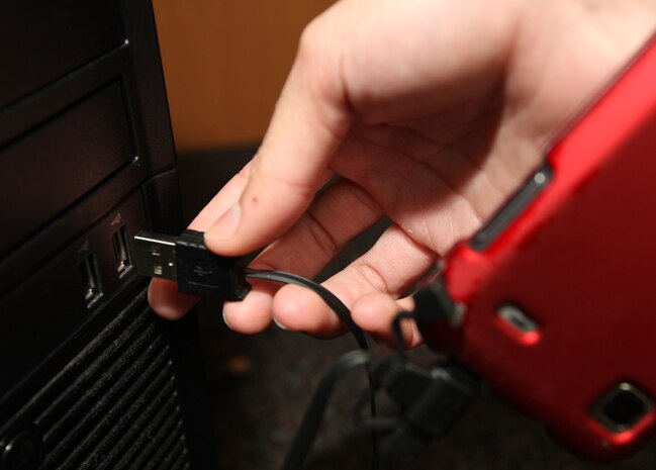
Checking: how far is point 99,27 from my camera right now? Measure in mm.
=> From the viewpoint of this photo, point 99,27 is 270 mm away.
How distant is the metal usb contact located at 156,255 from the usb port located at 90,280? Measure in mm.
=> The actual distance between the usb port located at 90,280 and the metal usb contact located at 156,255 is close to 19 mm.
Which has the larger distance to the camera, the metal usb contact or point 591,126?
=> For the metal usb contact versus point 591,126, the deeper object is the metal usb contact.
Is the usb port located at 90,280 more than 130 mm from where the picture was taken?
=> Yes.
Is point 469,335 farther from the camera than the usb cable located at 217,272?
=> No.
